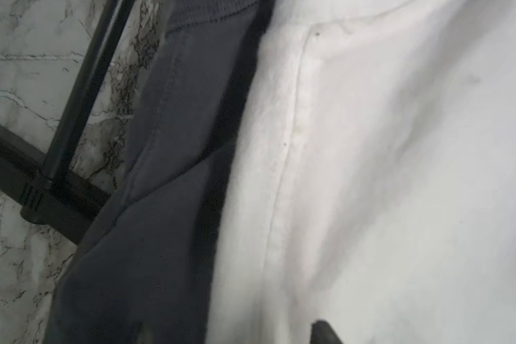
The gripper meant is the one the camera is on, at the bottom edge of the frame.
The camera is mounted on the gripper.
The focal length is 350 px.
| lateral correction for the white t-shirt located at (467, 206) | Right. |
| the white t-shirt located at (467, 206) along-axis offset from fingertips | 23 mm. |
